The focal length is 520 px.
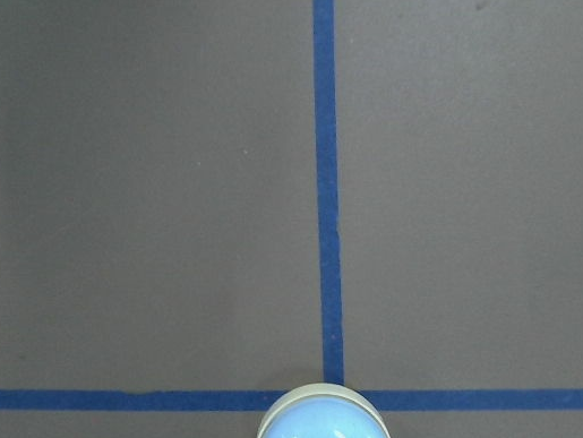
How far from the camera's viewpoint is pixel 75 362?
249 millimetres

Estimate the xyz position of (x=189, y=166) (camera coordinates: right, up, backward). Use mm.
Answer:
(-50, 25, -254)

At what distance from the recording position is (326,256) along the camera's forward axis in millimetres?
251

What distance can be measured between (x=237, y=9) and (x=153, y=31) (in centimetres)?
4.3

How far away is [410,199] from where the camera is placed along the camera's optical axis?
9.93 inches

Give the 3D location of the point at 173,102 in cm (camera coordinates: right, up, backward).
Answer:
(-5.8, 5.7, -25.6)

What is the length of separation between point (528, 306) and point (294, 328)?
4.35 inches

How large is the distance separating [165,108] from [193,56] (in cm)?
2.9

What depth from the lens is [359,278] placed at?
0.822 ft

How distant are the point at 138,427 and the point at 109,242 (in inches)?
3.56

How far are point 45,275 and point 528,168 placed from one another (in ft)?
0.782

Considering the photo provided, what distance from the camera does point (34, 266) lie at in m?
0.252

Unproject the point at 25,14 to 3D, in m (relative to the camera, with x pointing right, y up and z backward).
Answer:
(-0.133, 0.102, -0.258)

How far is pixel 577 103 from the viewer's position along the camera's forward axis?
0.833 ft

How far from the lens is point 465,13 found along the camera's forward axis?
10.09 inches

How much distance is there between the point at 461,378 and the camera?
248 mm

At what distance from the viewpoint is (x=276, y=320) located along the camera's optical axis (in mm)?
250

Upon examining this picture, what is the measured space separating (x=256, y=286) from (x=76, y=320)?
9.0 centimetres
